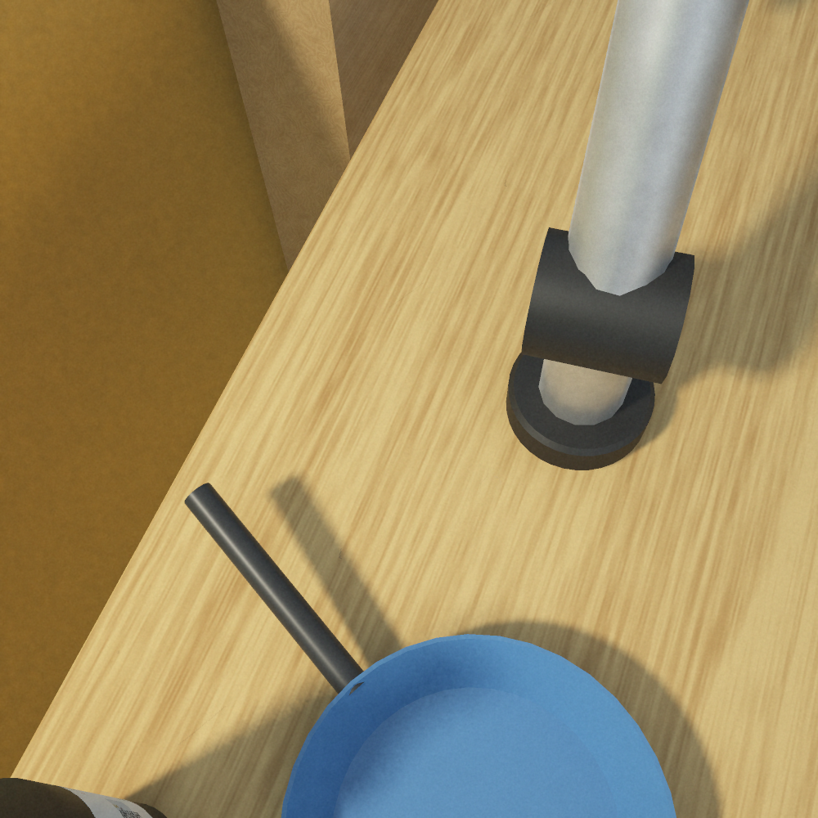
When you look at this picture and think about how far things are from the camera, which would you say is nearer, the spot at pixel (630, 419) or the spot at pixel (724, 814)?
A) the spot at pixel (724, 814)
B) the spot at pixel (630, 419)
Answer: A
Pick the farther one: the spot at pixel (533, 694) or the spot at pixel (275, 441).
A) the spot at pixel (275, 441)
B) the spot at pixel (533, 694)
Answer: A
Can you tell me whether the spot at pixel (700, 126) or the spot at pixel (137, 425) is closer to the camera?
A) the spot at pixel (700, 126)
B) the spot at pixel (137, 425)
Answer: A
Distance of the spot at pixel (424, 698) from camera < 40 centimeters?
A) Yes
B) No
Answer: B
Please compute the straight-line distance between the spot at pixel (630, 419) and the spot at pixel (275, 441).
A) 8.9 centimeters
B) 15.6 centimeters
C) 27.6 centimeters
Answer: C
